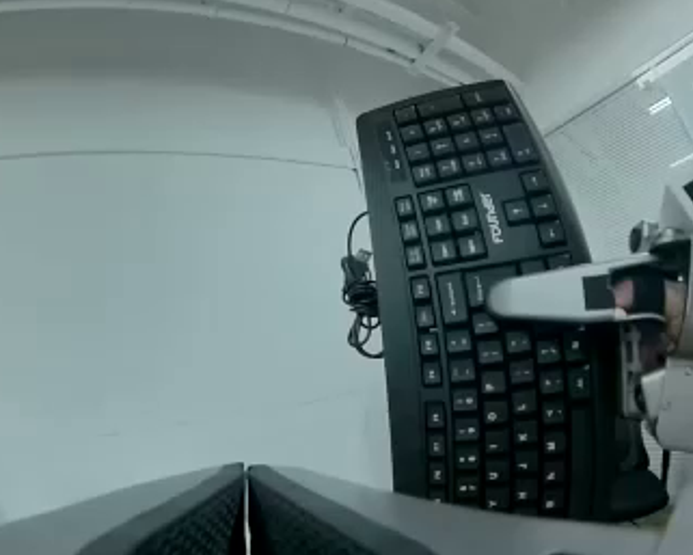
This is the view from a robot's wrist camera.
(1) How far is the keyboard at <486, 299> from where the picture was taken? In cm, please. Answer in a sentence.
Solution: It's about 22.0 centimetres away.
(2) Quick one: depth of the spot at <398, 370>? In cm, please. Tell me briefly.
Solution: 23.3 centimetres, roughly.
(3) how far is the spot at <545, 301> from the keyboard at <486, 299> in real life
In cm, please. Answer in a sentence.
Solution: The distance is about 3.7 centimetres.
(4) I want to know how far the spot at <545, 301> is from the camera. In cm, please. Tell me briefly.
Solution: Approximately 19.7 centimetres.
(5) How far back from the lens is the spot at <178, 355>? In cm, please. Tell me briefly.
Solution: Depth: 95.3 centimetres.
